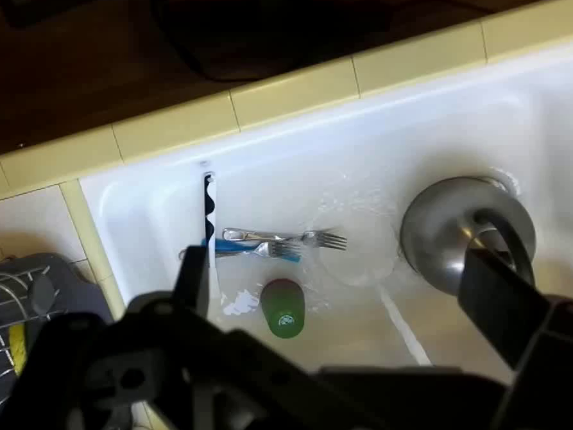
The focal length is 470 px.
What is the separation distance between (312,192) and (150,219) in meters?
0.276

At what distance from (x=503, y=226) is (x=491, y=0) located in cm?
107.1

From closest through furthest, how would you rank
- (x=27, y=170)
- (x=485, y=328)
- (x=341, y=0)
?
1. (x=485, y=328)
2. (x=27, y=170)
3. (x=341, y=0)

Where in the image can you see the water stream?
(403,327)

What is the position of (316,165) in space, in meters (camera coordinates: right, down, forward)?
(0.048, -0.082, 0.793)

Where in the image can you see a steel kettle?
(439,230)

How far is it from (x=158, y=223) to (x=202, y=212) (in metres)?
0.078

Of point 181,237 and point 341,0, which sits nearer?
point 181,237

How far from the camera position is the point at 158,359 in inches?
4.37

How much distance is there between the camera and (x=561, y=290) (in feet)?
2.773

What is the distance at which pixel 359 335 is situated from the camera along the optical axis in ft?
2.866

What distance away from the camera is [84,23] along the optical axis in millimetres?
1399

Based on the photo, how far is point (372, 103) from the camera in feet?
2.003

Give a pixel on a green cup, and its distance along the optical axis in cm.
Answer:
(284, 314), 74.3 cm

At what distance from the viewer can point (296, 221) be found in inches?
32.12

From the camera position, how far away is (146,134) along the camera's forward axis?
592 millimetres

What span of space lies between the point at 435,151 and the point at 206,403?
76.3 cm

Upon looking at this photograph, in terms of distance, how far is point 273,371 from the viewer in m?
0.087

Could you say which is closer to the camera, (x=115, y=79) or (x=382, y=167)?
(x=382, y=167)

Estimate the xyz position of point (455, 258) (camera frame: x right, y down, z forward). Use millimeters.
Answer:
(258, 68, 754)
